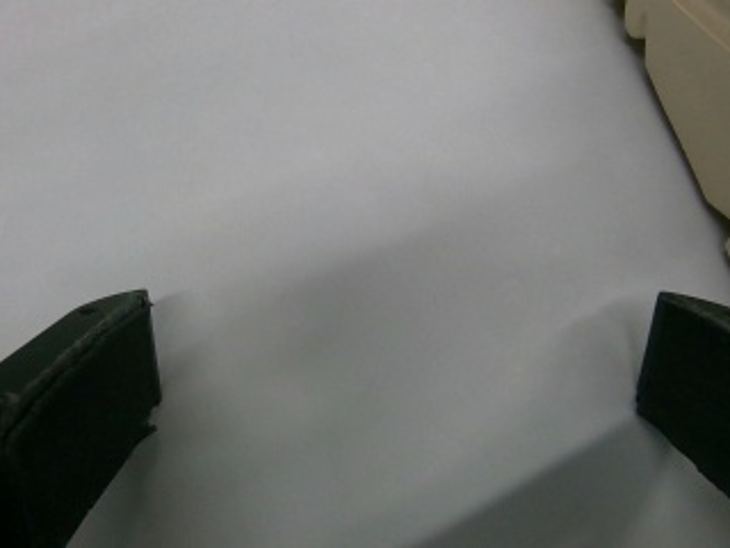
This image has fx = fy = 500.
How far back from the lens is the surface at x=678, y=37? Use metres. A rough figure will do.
0.12 metres
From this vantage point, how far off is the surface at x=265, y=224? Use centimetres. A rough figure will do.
12 centimetres
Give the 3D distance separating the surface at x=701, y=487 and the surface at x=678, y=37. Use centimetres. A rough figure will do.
10 centimetres
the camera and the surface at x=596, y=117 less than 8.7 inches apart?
yes
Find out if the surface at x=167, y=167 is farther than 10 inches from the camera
no
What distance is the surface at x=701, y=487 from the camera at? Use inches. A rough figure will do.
3 inches
